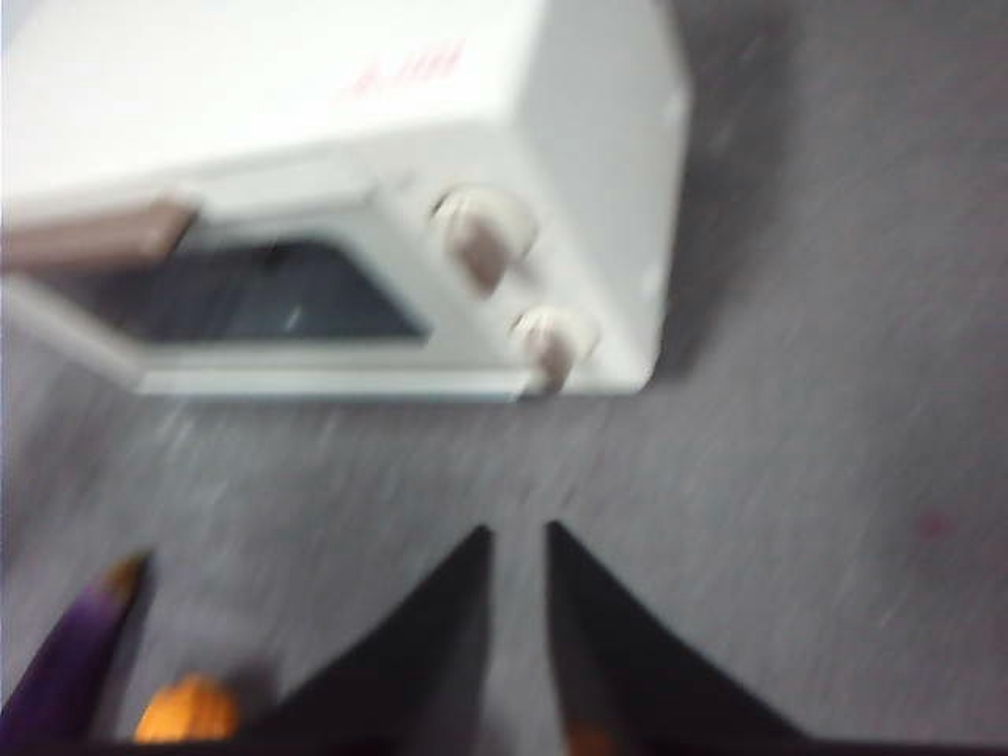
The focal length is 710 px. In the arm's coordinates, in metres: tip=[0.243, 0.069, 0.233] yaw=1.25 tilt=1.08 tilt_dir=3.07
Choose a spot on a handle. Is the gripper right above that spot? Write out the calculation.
Handle: at (137, 237)
Where the gripper would land: (744, 753)
Gap right in the picture ≈ -0.157 m
Gap up in the picture ≈ 0.152 m
Picture right, in the arm's axes = (cos(yaw), sin(yaw)) = (cos(1.25), sin(1.25)) = (0.315, 0.949)
Picture up, in the arm's axes = (-sin(yaw), cos(yaw)) = (-0.949, 0.315)
Move = gap right × picture right + gap up × picture up = -0.157 × (0.315, 0.949) + 0.152 × (-0.949, 0.315) = (-0.194, -0.101) m
Target = tip + move = (0.243, 0.069) + (-0.194, -0.101) = (0.049, -0.032) m
Distance to move = √((-0.194)² + (-0.101)²) = 0.219 m
Lined up (within 0.02 m)? 0.219 ≥ 0.02, so no
